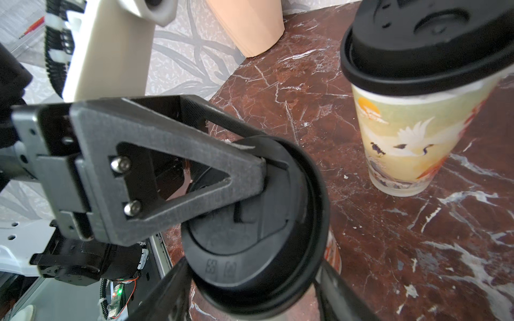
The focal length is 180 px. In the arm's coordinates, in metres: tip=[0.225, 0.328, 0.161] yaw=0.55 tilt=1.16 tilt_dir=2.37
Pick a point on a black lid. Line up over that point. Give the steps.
Black lid: pixel (418, 47)
Going straight down, the gripper lands at: (252, 264)
Error right in the picture: about 0.102 m
Error up in the picture: about 0.078 m
Picture right, in the arm's axes = (cos(yaw), sin(yaw)) = (cos(0.55), sin(0.55)) = (0.853, 0.523)
Picture up, in the arm's axes = (-sin(yaw), cos(yaw)) = (-0.523, 0.853)
Move = error right * picture right + error up * picture up = 0.102 * (0.853, 0.523) + 0.078 * (-0.523, 0.853) = (0.046, 0.120) m
New position = tip + move = (0.225, 0.328) + (0.046, 0.120) = (0.271, 0.448) m
Length of the move = sqrt(0.046^2 + 0.120^2) = 0.129 m
Lined up before the move (within 0.02 m)? 0.129 >= 0.02, so no
